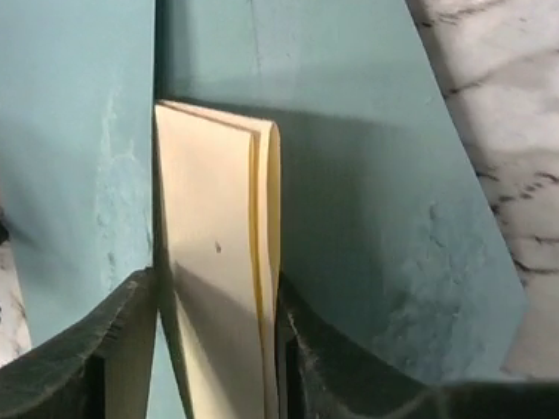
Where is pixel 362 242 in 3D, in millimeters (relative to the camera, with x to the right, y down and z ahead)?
(19, 8, 137)

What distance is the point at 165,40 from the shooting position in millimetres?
149

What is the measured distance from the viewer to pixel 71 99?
6.68 inches

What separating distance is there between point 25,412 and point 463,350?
10.0 centimetres

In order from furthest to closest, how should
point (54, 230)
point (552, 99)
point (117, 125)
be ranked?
point (54, 230) → point (117, 125) → point (552, 99)

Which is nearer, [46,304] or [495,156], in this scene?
[495,156]

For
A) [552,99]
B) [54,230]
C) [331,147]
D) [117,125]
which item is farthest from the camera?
[54,230]

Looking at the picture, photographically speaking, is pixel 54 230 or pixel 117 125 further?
pixel 54 230

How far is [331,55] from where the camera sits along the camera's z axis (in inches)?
5.11

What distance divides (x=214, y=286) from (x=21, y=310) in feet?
0.365

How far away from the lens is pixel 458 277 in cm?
12.9

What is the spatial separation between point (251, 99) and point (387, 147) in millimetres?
35

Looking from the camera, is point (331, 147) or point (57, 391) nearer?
point (57, 391)

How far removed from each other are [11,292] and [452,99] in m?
0.175

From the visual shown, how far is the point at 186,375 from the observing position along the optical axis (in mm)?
167

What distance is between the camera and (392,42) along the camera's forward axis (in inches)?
4.86

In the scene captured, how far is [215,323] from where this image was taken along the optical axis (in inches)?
5.75

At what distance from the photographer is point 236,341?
0.460ft

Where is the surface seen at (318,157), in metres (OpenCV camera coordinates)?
(0.009, -0.012, 0.137)

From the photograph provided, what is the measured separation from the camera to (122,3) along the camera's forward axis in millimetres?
153

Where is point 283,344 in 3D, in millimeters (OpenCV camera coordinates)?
(1, 25, 109)

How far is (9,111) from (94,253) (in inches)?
2.20

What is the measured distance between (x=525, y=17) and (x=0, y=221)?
17.9 centimetres
